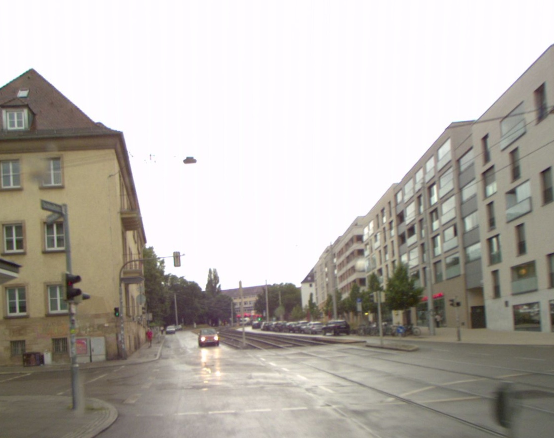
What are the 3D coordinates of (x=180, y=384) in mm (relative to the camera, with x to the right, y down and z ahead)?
(-3077, 5173, 13447)

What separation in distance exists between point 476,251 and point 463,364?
34252mm

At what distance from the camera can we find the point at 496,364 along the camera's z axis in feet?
41.5

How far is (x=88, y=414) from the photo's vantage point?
324 inches

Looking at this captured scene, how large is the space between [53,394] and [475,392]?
11595 millimetres

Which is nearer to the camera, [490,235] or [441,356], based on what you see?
[441,356]

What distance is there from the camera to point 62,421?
24.5ft

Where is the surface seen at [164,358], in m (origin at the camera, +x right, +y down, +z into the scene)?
(-6.85, 8.35, 26.04)

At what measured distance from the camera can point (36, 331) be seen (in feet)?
81.4

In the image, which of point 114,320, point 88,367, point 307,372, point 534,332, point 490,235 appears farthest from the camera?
point 490,235

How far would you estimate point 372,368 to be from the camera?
1362 centimetres

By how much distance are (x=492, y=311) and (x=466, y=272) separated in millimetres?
6011

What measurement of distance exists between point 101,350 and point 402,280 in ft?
87.7

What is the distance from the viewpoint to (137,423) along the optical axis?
7.79 m

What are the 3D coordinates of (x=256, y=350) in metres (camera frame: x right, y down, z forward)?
(-1.25, 7.44, 25.09)

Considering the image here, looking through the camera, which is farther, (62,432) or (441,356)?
(441,356)

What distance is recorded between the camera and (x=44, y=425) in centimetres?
720

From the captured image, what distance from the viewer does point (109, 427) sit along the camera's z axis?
716 cm

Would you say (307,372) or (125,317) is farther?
(125,317)

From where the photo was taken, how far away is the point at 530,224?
36.3 metres

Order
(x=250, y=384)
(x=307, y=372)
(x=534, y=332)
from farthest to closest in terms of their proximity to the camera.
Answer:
(x=534, y=332), (x=307, y=372), (x=250, y=384)

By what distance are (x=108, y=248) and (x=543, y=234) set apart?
2954 cm

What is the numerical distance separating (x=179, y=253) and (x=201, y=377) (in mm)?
12587
